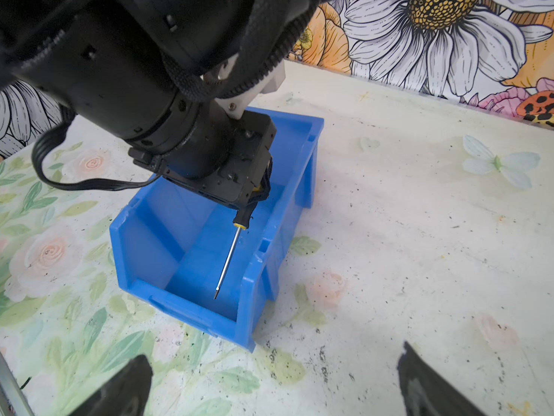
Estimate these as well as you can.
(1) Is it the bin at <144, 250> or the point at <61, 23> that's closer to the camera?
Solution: The point at <61, 23>
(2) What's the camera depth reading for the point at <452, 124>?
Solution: 0.445 meters
